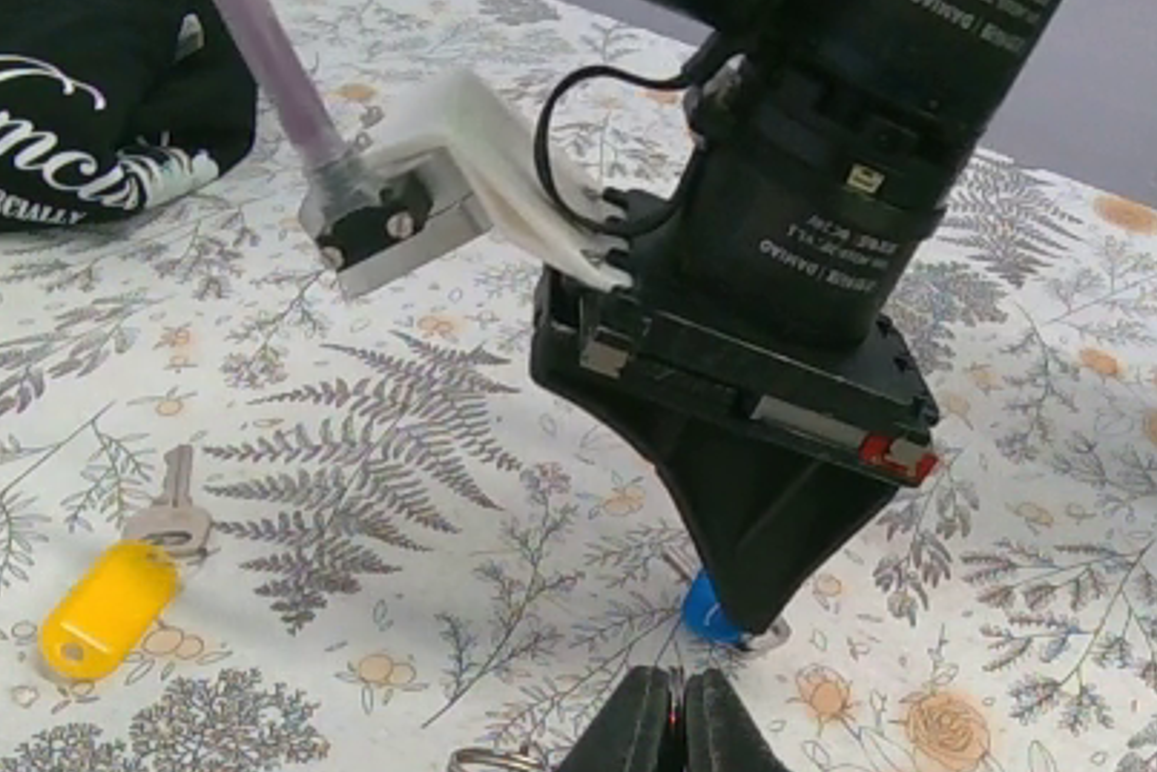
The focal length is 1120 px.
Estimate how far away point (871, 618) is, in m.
0.370
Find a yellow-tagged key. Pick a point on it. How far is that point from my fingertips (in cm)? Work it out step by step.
Where the fingertips would meet: pixel (670, 687), depth ≈ 14.9 cm
Yellow-tagged key: pixel (107, 612), depth ≈ 30.6 cm
Ahead = object depth − fingertip depth = 30.6 − 14.9 = 15.7 cm
Right of the fingertips ≈ -15.9 cm
Down from the fingertips ≈ -0.1 cm
Distance = √(ahead² + right² + down²) = √(15.7² + (-15.9)² + (-0.1)²) = 22.3 cm
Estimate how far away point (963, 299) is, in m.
0.533
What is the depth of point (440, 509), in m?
0.372
